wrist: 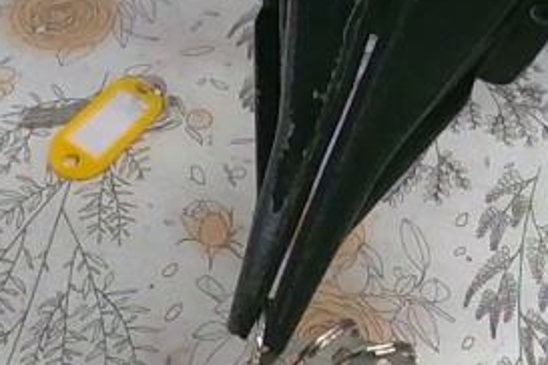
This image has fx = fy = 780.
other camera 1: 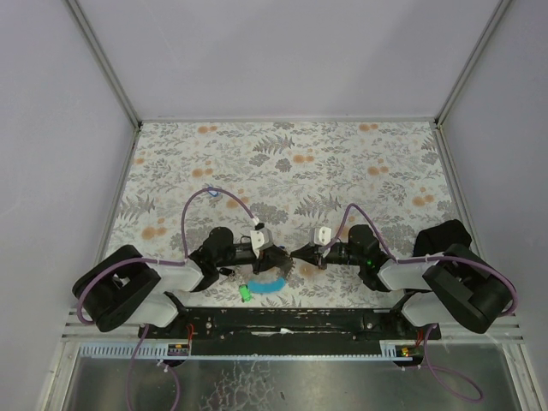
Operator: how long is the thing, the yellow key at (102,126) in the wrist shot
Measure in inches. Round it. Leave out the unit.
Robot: 2
